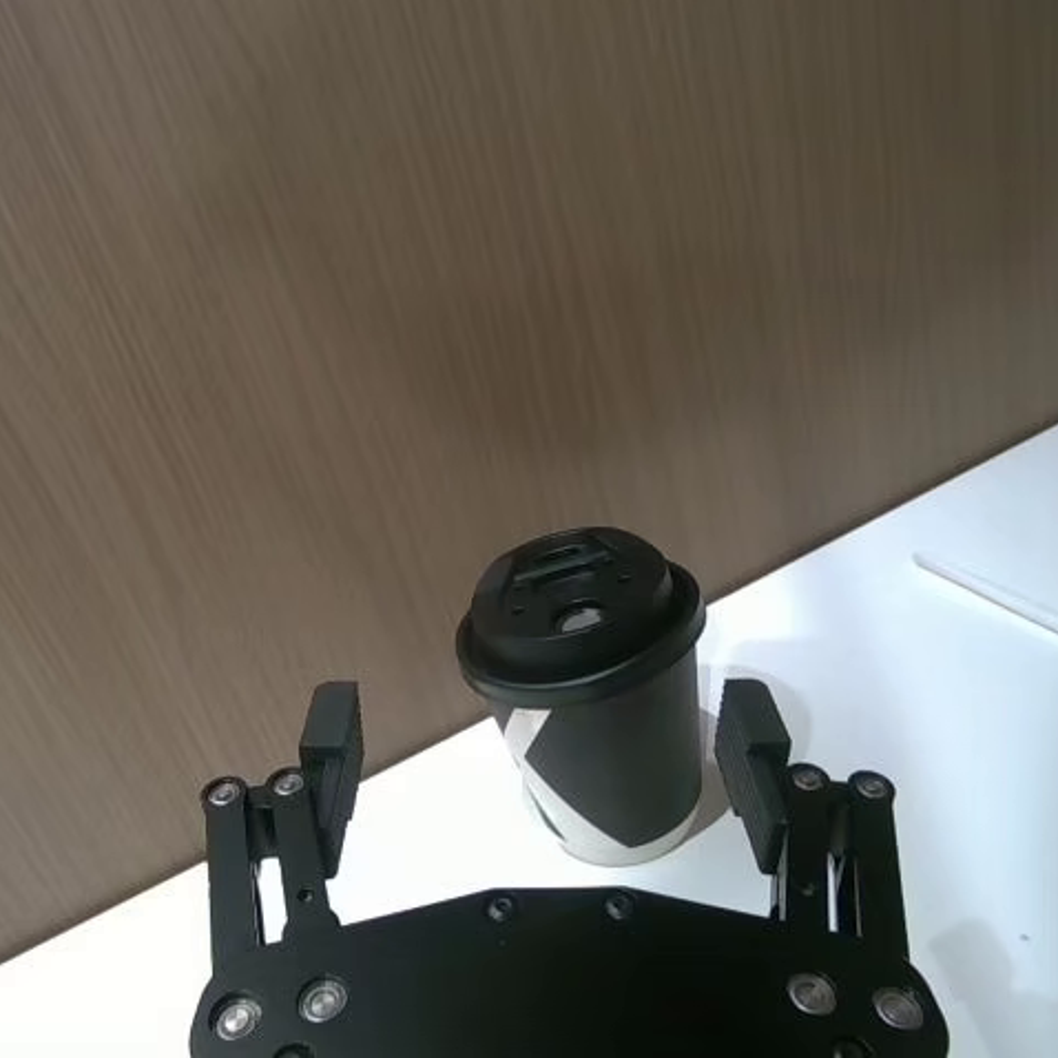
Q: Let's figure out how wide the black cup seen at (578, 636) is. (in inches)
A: 3.0 in
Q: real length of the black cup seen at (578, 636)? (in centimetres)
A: 12.3 cm
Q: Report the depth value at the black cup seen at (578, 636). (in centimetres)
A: 28.0 cm
